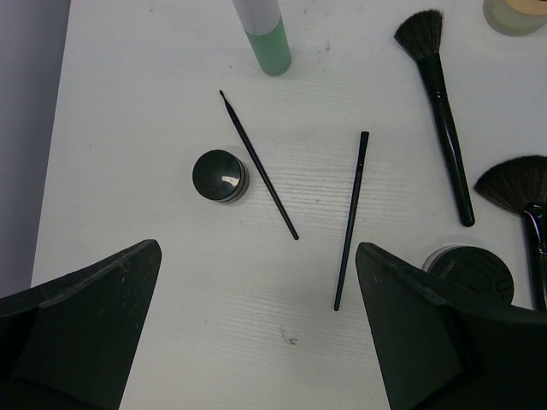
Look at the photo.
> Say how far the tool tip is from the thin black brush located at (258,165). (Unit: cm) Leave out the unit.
17.6
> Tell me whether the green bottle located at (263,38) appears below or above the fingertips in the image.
above
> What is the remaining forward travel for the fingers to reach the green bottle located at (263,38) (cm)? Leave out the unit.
18.2
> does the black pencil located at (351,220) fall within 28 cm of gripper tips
yes
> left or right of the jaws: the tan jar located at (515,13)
right
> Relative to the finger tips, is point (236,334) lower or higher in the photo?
lower
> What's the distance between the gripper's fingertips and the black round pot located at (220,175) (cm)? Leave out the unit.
15.4
